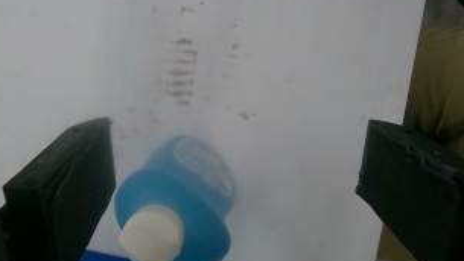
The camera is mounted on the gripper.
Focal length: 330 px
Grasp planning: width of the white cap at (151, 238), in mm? about 33 millimeters
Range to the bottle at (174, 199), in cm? about 20.0 centimeters
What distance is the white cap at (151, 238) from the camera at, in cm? about 17.5 centimeters
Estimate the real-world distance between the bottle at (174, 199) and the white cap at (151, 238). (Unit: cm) about 3.1 centimeters
